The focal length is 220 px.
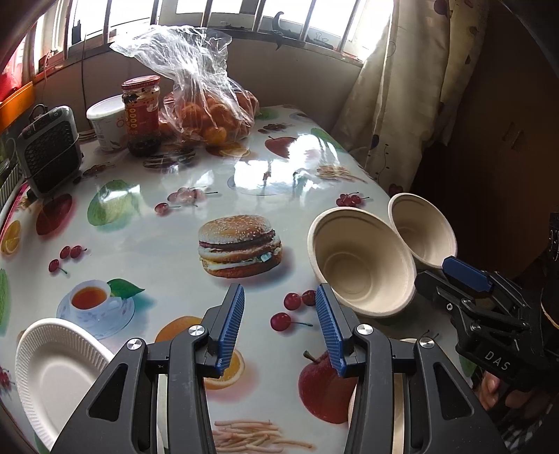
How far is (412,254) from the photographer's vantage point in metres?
0.218

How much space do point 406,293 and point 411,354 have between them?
14.4cm

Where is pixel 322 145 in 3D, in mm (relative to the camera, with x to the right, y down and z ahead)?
(92, -186, 414)

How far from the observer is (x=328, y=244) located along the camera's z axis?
0.237m

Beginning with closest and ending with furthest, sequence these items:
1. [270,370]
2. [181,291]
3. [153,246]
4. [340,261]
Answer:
[270,370] < [181,291] < [153,246] < [340,261]

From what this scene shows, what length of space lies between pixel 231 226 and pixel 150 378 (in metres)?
0.202

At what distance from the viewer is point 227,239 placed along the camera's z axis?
236mm

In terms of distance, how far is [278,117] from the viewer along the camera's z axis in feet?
1.557

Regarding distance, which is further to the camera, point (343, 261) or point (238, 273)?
point (343, 261)

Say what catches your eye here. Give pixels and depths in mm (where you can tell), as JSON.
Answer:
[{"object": "bench", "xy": [150, 241], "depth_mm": 210}, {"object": "white paper plate", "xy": [52, 377]}, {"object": "red-lidded jar", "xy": [142, 110], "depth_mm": 238}, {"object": "white tub", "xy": [105, 122]}, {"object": "small grey heater", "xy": [49, 152]}]

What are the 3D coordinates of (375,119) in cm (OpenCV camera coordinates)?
(25.3, -29.7, 45.9)

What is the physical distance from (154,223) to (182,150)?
16.6 cm

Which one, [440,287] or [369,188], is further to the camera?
[369,188]

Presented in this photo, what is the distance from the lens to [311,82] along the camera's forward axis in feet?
1.759

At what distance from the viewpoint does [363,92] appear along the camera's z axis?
1.722 feet

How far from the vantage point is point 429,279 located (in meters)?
0.129

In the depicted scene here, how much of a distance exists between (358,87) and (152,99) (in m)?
0.590

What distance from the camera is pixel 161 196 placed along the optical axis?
253 millimetres
